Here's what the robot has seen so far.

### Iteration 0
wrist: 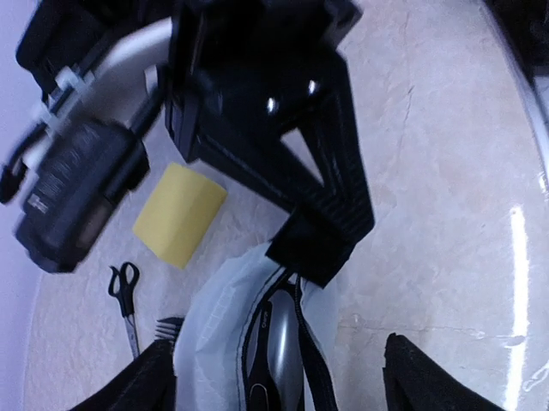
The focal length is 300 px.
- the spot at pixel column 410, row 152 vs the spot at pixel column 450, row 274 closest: the spot at pixel column 450, row 274
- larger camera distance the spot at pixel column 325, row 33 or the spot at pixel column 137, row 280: the spot at pixel column 137, row 280
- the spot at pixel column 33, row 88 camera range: 45.8 centimetres

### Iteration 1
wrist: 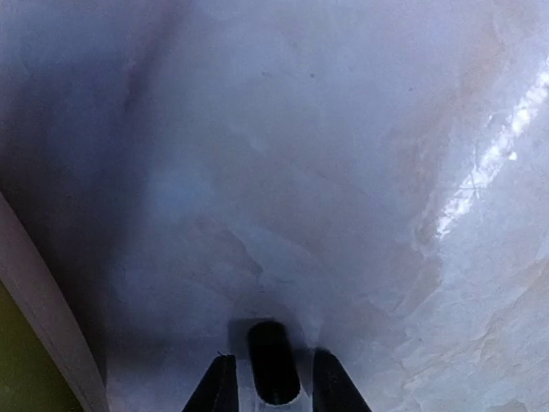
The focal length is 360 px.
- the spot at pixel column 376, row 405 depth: 10.1 centimetres
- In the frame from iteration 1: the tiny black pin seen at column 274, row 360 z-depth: 8.6 centimetres

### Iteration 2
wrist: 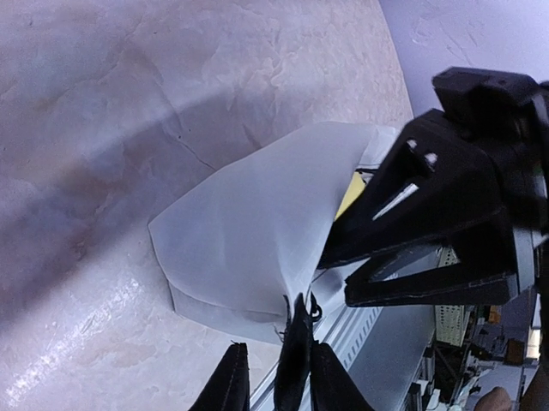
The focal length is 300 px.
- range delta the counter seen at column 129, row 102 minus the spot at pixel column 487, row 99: 6.9 centimetres
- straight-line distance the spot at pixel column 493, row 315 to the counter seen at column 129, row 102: 429.8 centimetres
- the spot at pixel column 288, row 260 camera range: 9.9 centimetres
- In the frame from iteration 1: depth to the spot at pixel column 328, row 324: 9.0 centimetres
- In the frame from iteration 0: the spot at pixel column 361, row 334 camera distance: 17.5 centimetres
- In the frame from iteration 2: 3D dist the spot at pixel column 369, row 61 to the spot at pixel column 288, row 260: 38.7 centimetres
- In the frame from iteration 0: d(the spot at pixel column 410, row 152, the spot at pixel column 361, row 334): 13.3 centimetres
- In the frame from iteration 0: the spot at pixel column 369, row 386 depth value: 15.8 centimetres
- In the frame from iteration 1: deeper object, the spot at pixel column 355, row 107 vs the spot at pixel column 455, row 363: the spot at pixel column 455, row 363
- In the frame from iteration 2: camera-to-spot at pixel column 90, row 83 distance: 13.0 centimetres
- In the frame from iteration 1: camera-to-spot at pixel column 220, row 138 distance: 7.6 centimetres
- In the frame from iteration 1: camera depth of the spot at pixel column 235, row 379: 9.3 centimetres
